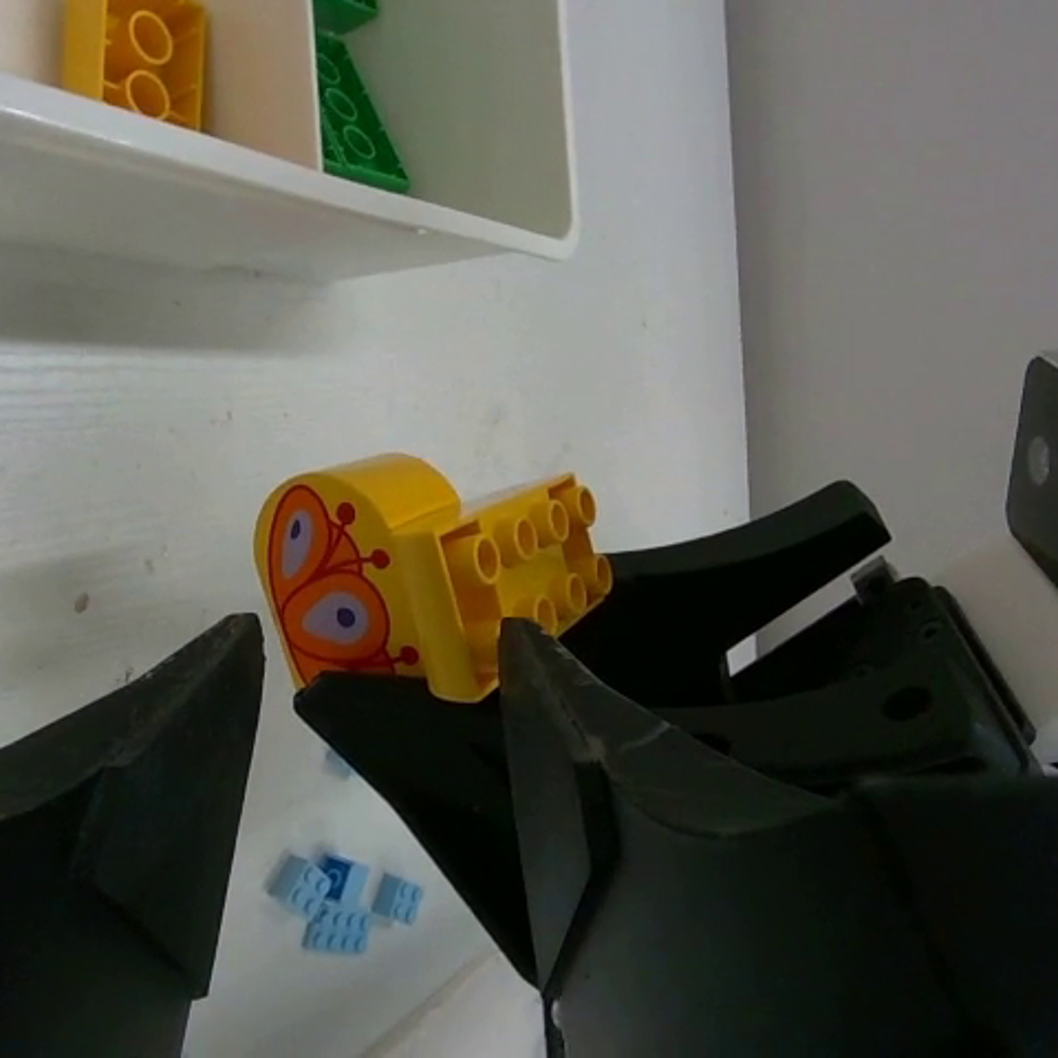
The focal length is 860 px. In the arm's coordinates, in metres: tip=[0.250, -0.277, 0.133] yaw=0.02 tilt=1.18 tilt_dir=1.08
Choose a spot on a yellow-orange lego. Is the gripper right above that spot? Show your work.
Yellow-orange lego: pixel (389, 578)
Where the gripper would land: (36, 620)
Error right in the image ~ 0.011 m
Error up in the image ~ 0.010 m
Image right, in the arm's axes = (cos(yaw), sin(yaw)) = (cos(0.02), sin(0.02)) = (1.000, 0.020)
Image up, in the arm's axes = (-sin(yaw), cos(yaw)) = (-0.020, 1.000)
Move = error right * image right + error up * image up = 0.011 * (1.000, 0.020) + 0.010 * (-0.020, 1.000) = (0.011, 0.010) m
Target = tip + move = (0.250, -0.277) + (0.011, 0.010) = (0.261, -0.267) m
Length of the move = sqrt(0.011**2 + 0.010**2) = 0.015 m
Lined up (within 0.02 m)? 0.015 < 0.02, so yes
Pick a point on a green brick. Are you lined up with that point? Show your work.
Green brick: pixel (360, 153)
Where the gripper would land: (36, 620)
Error right in the image ~ 0.090 m
Error up in the image ~ 0.152 m
Image right, in the arm's axes = (cos(yaw), sin(yaw)) = (cos(0.02), sin(0.02)) = (1.000, 0.020)
Image up, in the arm's axes = (-sin(yaw), cos(yaw)) = (-0.020, 1.000)
Move = error right * image right + error up * image up = 0.090 * (1.000, 0.020) + 0.152 * (-0.020, 1.000) = (0.087, 0.154) m
Target = tip + move = (0.250, -0.277) + (0.087, 0.154) = (0.337, -0.123) m
Length of the move = sqrt(0.087**2 + 0.154**2) = 0.177 m
Lined up (within 0.02 m)? 0.177 >= 0.02, so no
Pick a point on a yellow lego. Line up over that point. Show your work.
Yellow lego: pixel (135, 54)
Where the gripper would land: (36, 620)
Error right in the image ~ 0.008 m
Error up in the image ~ 0.149 m
Image right, in the arm's axes = (cos(yaw), sin(yaw)) = (cos(0.02), sin(0.02)) = (1.000, 0.020)
Image up, in the arm's axes = (-sin(yaw), cos(yaw)) = (-0.020, 1.000)
Move = error right * image right + error up * image up = 0.008 * (1.000, 0.020) + 0.149 * (-0.020, 1.000) = (0.005, 0.149) m
Target = tip + move = (0.250, -0.277) + (0.005, 0.149) = (0.255, -0.128) m
Length of the move = sqrt(0.005**2 + 0.149**2) = 0.149 m
Lined up to begin with (within 0.02 m)? 0.149 >= 0.02, so no
